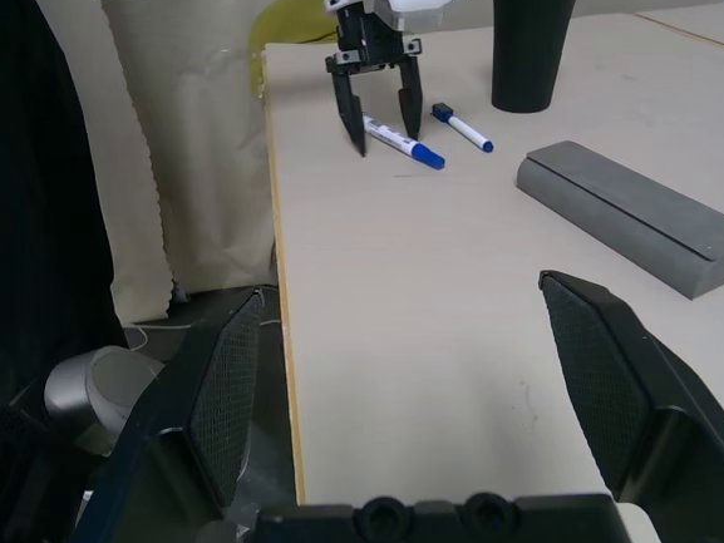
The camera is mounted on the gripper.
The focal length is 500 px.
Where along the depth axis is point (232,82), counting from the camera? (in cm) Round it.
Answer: I'd estimate 109 cm.
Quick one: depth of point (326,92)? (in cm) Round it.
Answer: 58 cm from the camera.
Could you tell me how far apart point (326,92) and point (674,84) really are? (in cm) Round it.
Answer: Somewhere around 39 cm.
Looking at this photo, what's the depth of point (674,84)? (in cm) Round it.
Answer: 54 cm or so.
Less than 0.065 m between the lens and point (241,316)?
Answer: nope
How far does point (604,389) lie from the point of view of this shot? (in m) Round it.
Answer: Somewhere near 0.10 m.
